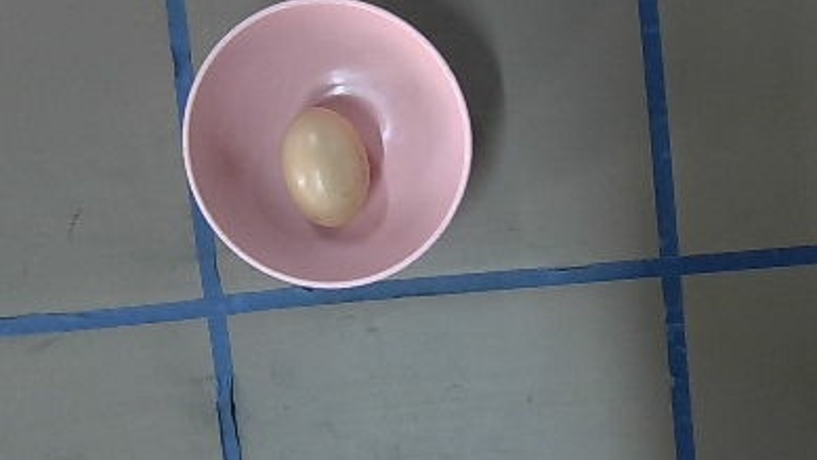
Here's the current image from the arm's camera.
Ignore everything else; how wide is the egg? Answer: 4.3 cm
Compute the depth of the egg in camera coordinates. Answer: 47.1 cm
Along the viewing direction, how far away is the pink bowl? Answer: 47.2 cm
